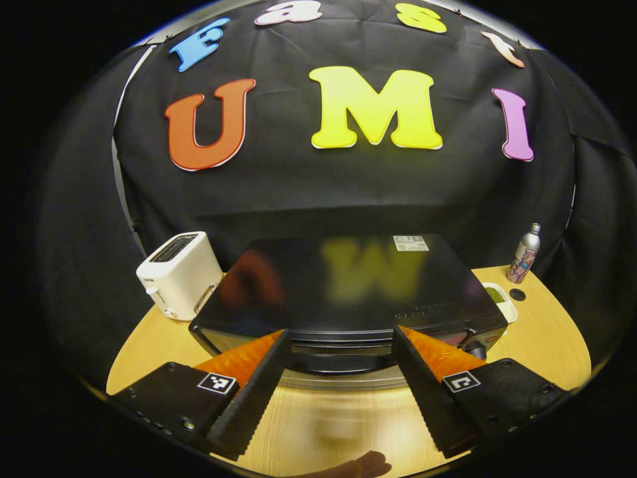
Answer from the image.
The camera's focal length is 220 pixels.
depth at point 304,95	40.1 cm
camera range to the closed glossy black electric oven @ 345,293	19.0 cm
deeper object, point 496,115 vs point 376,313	point 496,115
